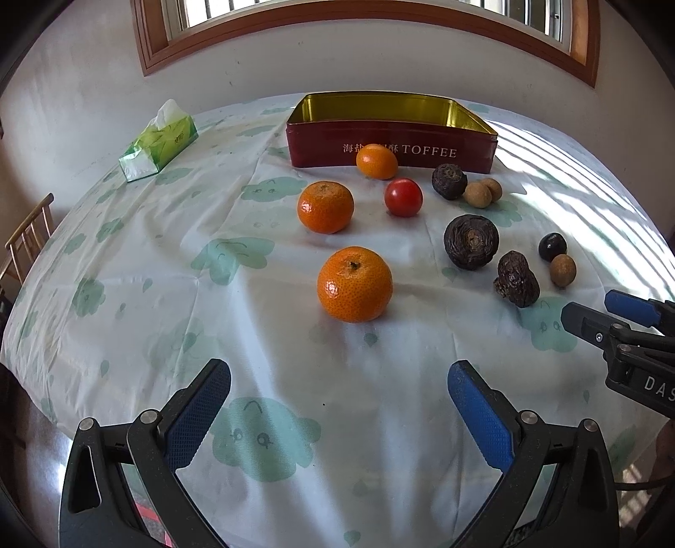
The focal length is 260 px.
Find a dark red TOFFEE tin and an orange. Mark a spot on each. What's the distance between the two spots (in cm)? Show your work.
Dark red TOFFEE tin: at (427, 130), depth ≈ 21.5 cm
Orange: at (355, 286), depth ≈ 12.6 cm
Gap in the image plane ≈ 17.6 cm
Depth gap = 21.5 - 12.6 = 8.9 cm
Distance = sqrt(gap in the image plane^2 + depth gap^2) = sqrt(17.6^2 + 8.9^2) = 19.7 cm
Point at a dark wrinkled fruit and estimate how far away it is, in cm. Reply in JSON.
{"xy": [472, 236], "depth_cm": 15.3}
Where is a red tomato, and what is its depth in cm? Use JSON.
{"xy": [401, 193], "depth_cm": 18.1}
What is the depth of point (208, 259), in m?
0.181
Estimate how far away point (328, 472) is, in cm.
9.6
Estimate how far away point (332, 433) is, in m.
0.108
